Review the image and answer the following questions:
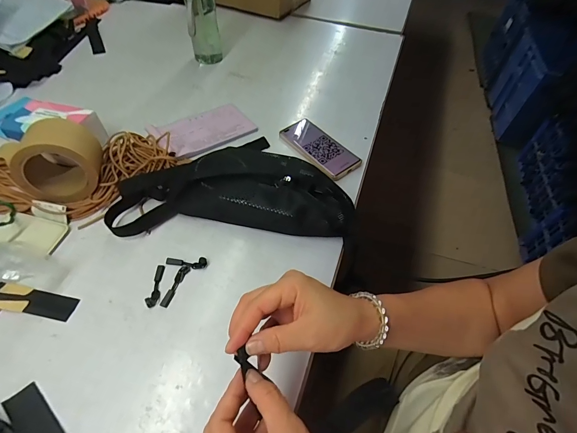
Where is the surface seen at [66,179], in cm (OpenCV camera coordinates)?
(-35.0, -5.8, 48.6)

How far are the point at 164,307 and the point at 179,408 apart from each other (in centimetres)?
12.2

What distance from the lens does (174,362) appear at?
36.9cm

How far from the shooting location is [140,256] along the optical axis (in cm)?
45.2

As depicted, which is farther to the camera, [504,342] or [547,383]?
[504,342]

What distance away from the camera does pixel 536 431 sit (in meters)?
0.20

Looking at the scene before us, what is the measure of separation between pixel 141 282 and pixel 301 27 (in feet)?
3.09

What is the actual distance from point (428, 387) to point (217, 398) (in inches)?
9.74

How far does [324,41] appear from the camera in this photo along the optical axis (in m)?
1.03

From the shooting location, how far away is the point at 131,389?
349 mm

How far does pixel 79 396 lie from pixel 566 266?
502 millimetres

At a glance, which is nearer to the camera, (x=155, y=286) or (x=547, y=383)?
(x=547, y=383)

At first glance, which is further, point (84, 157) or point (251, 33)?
point (251, 33)

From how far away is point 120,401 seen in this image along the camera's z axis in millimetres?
342

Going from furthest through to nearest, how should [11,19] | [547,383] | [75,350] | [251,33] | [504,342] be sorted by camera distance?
[251,33] > [11,19] > [75,350] > [504,342] > [547,383]

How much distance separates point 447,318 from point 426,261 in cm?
111.4

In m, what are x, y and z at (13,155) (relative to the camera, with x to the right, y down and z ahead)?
(-0.375, -0.084, 0.422)

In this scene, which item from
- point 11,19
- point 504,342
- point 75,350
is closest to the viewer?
point 504,342

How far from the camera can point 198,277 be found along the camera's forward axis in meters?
0.43

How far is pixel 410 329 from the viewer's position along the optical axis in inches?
12.14

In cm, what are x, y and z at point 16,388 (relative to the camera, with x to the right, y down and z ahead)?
(-30.0, 19.0, 34.1)

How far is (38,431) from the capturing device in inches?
12.56

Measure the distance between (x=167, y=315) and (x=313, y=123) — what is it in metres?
0.46
